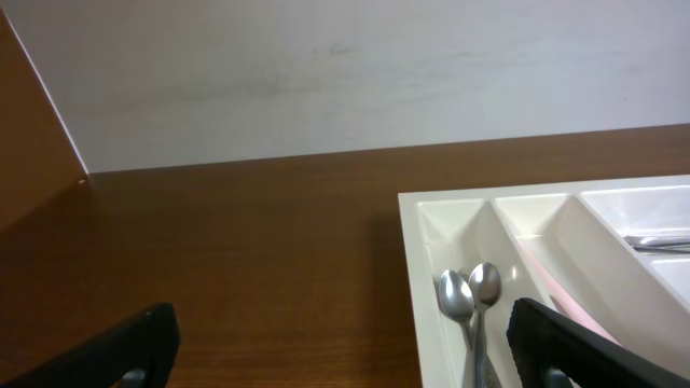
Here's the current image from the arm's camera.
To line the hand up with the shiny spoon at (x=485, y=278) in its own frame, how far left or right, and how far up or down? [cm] right 11.9 cm, then down 12.3 cm
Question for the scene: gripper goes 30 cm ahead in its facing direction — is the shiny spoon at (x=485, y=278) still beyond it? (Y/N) N
